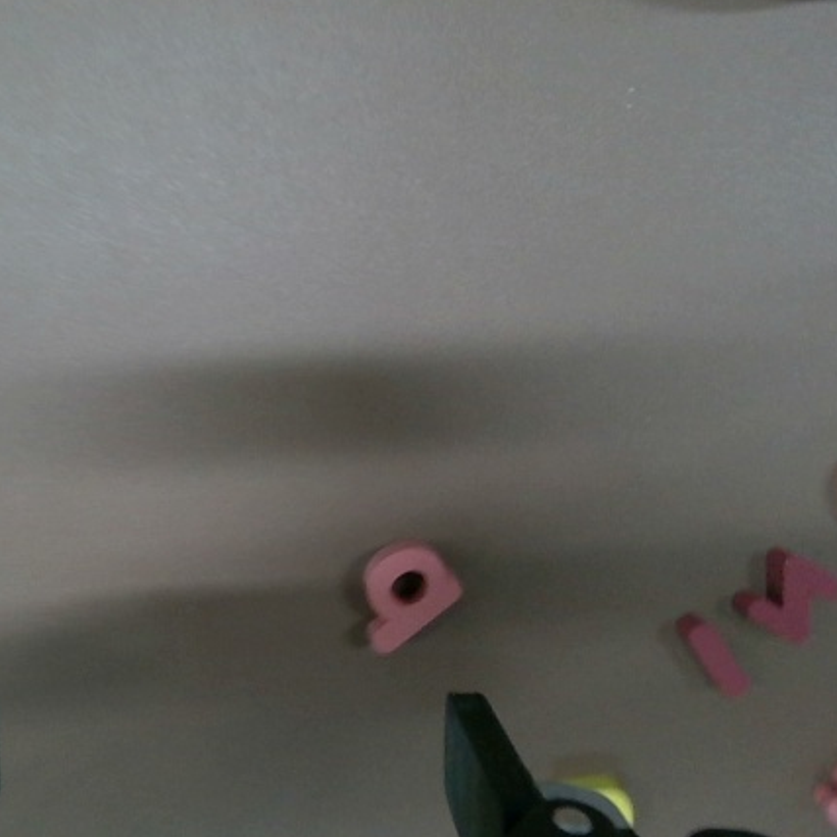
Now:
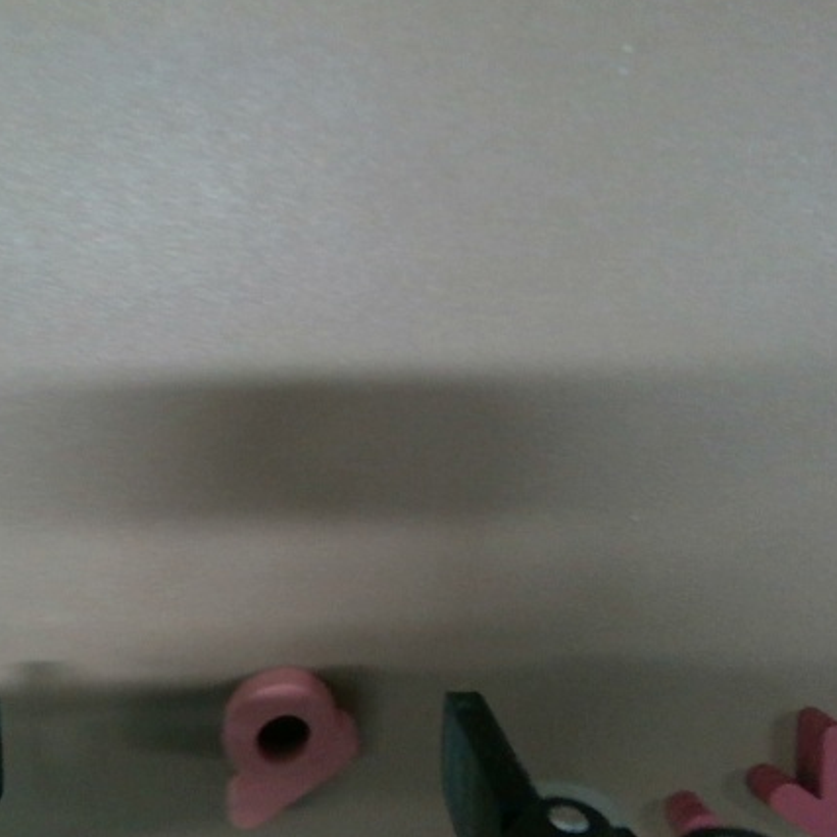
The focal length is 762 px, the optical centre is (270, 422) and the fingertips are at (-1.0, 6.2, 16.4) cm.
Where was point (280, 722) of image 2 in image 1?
[406, 576]
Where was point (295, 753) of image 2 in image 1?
[417, 597]
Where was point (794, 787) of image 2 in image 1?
[765, 601]
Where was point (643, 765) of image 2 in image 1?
[659, 598]
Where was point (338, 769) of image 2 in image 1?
[449, 605]
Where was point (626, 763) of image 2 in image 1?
[647, 599]
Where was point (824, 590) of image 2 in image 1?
[780, 465]
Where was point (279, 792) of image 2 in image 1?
[408, 625]
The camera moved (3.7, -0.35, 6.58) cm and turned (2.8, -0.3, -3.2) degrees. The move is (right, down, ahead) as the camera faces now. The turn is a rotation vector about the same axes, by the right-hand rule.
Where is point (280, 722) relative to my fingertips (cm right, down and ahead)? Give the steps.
In image 1: (406, 576)
Lens distortion: small
Without the rotation = (406, 576) rotated by (-2.8, 0.3, 3.2) degrees = (402, 623)
Shift in x = 402 - 280 = 122 px
Pixels from centre = 402 - 270 = 132 px
Depth = (focal length * move right - pixels from centre * move ahead) / shift = (762 * 3.7 - 132 * 6.58) / 122 = (2819.4 - 868.56) / 122 = 1950.84 / 122 = 16.0 cm
Right of the camera = (x - centre x) * depth / focal length = (280 - 270) * 16.0 / 762 = 0.2 cm
Down from the camera = (y - centre y) * depth / focal length = (722 - 422) * 16.0 / 762 = 6.3 cm
From the fingertips = (right, down, depth) - fingertips = (0.2, 6.3, 16.0) - (-1.0, 6.2, 16.4) = (1.2, 0.1, -0.4) cm
Between the fingers? yes
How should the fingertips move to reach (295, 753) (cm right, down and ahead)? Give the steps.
In image 1: (417, 597)
Lens distortion: small
Without the rotation = (417, 597) rotated by (-2.8, 0.3, 3.2) degrees = (412, 645)
Shift in x = 412 - 295 = 117 px
Pixels from centre = 412 - 270 = 142 px
Depth = (focal length * move right - pixels from centre * move ahead) / shift = (762 * 3.7 - 142 * 6.58) / 117 = (2819.4 - 934.36) / 117 = 1885.04 / 117 = 16.1 cm
Right of the camera = (x - centre x) * depth / focal length = (295 - 270) * 16.1 / 762 = 0.5 cm
Down from the camera = (y - centre y) * depth / focal length = (753 - 422) * 16.1 / 762 = 7.0 cm
From the fingertips = (right, down, depth) - fingertips = (0.5, 7.0, 16.1) - (-1.0, 6.2, 16.4) = (1.5, 0.8, -0.3) cm
Between the fingers? yes
